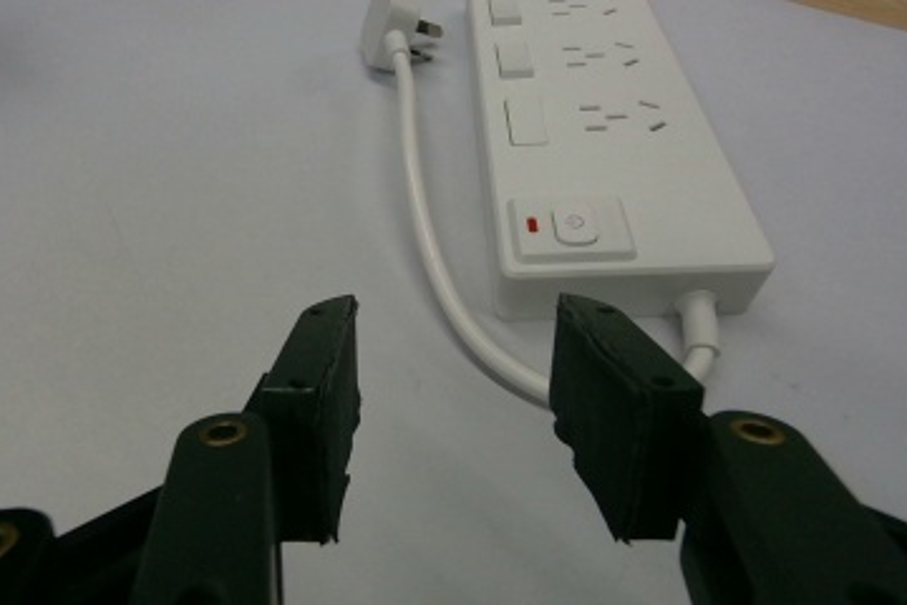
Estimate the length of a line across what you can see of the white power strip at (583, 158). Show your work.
Real size ≈ 8.6 cm
Edges: (485, 167), (716, 146)
Size in pixels = √((716 - 485)² + (167 - 146)²) = 232 px
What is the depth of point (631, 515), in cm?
7.5
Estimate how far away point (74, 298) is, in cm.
21.1
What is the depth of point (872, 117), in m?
0.246
